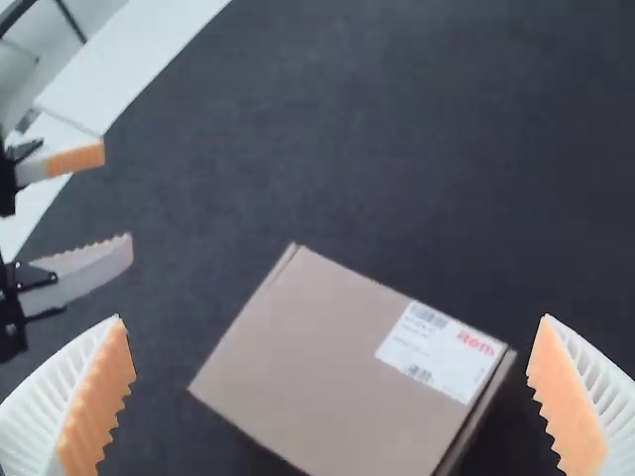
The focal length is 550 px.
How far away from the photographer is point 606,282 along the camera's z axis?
0.408 meters

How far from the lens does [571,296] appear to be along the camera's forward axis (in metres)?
0.411

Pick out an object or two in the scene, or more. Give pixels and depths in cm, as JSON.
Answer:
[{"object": "white label", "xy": [442, 342], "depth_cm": 32.5}, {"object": "box", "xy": [347, 368], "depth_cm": 33.0}]

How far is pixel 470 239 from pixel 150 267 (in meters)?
0.304

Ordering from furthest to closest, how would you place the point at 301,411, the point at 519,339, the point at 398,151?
the point at 398,151, the point at 519,339, the point at 301,411

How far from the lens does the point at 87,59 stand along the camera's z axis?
0.765m

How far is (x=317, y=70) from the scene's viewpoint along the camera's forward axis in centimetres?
60.0

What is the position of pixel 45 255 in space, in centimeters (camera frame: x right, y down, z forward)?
(-32.9, 0.7, 56.5)

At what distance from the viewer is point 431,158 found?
0.508 m

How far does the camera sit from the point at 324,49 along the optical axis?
617 mm

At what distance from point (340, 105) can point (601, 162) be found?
0.281 m

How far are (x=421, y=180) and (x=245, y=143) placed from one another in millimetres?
193

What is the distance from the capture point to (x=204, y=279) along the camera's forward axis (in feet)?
1.628

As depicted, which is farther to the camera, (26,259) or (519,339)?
(26,259)

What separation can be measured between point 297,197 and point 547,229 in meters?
0.235

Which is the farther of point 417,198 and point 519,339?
point 417,198

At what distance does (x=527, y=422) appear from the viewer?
0.371 m

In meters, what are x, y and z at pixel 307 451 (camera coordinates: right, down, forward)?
(-0.011, 0.121, 0.308)
